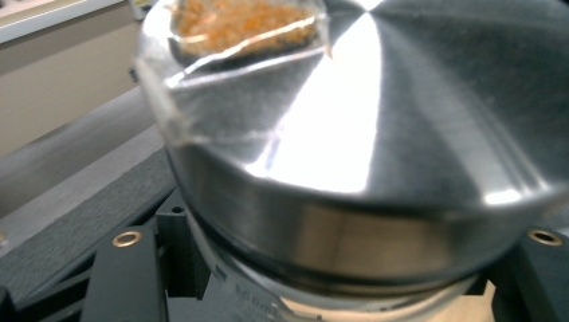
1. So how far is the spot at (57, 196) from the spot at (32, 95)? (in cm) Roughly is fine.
49 centimeters
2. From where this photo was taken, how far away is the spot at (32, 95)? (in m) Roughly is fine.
1.05 meters
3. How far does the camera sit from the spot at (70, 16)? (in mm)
1041 millimeters
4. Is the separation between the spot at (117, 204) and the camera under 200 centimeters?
yep
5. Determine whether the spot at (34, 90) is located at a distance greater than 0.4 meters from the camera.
yep
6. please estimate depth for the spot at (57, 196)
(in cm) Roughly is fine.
131 centimeters
